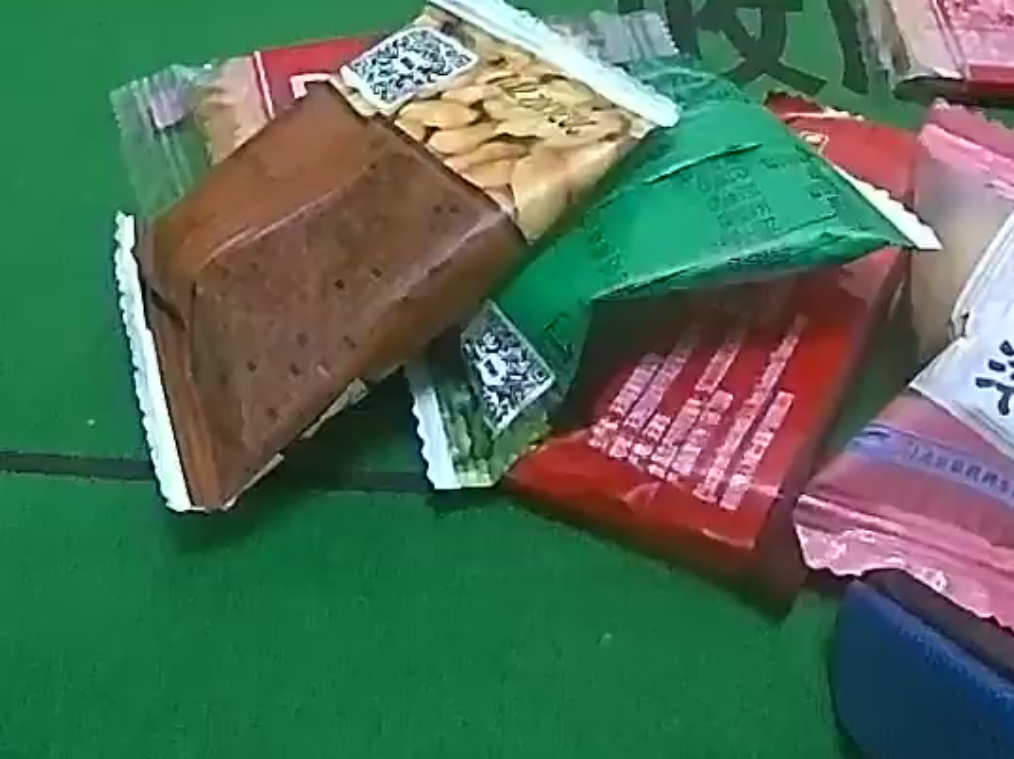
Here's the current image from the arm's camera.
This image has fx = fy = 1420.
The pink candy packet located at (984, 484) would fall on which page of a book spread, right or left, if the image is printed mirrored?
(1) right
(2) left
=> (2)
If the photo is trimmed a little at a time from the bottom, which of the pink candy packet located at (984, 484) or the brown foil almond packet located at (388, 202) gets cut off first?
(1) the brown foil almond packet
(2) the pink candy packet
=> (2)
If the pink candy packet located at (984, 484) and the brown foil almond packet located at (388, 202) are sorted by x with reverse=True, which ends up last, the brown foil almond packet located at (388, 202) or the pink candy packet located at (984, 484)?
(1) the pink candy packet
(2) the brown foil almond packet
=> (2)
